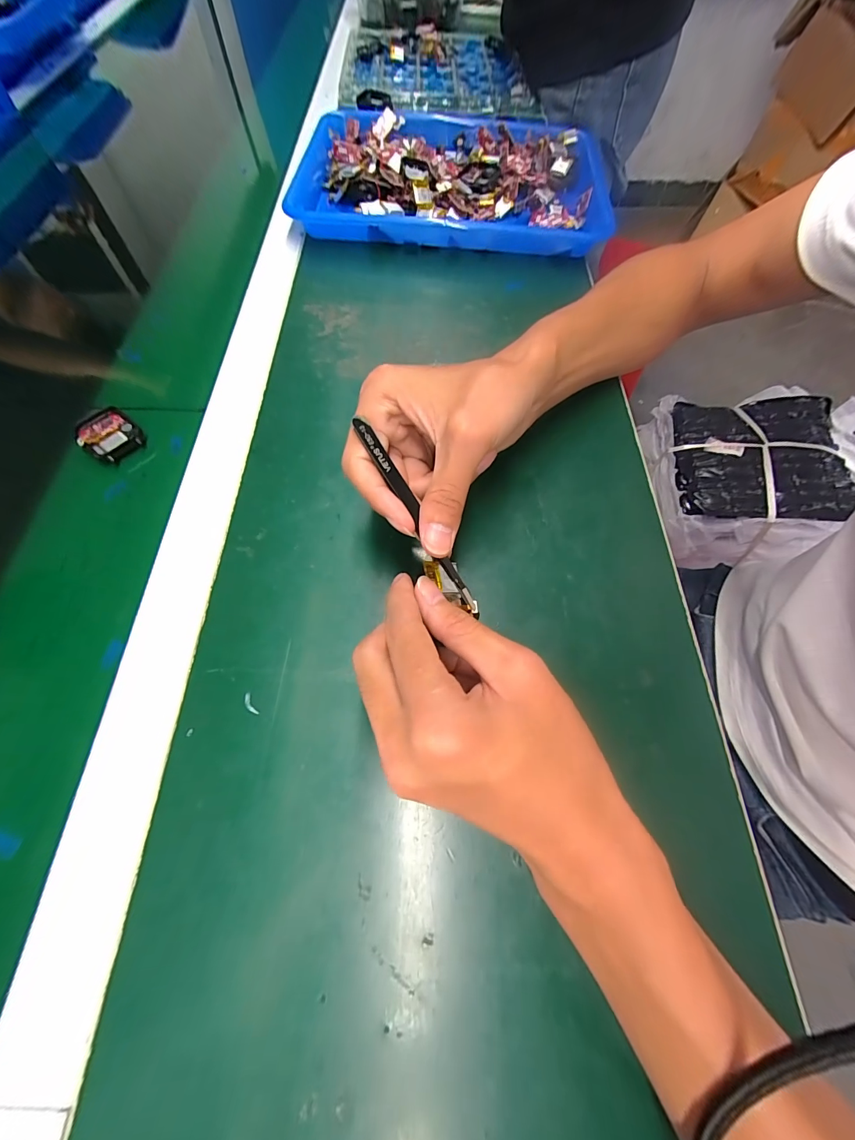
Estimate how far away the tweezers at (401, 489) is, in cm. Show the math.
Edge pixels: (355, 416), (470, 615)
Real size parallel to the image plane ≈ 12.3 cm
Size in the image = √((470 − 355)² + (615 − 416)²) = 230 px
Focal length ≈ 370 px
Depth = focal length × real size / size in the image = 370 × 12.3 / 230 = 19.8 cm
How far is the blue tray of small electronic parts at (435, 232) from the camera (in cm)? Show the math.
Edge pixels: (290, 185), (614, 209)
Real size parallel to the image plane ≈ 36.8 cm
Size in the image = √((614 − 290)² + (209 − 185)²) = 325 px
Depth = focal length × real size / size in the image = 370 × 36.8 / 325 = 41.9 cm
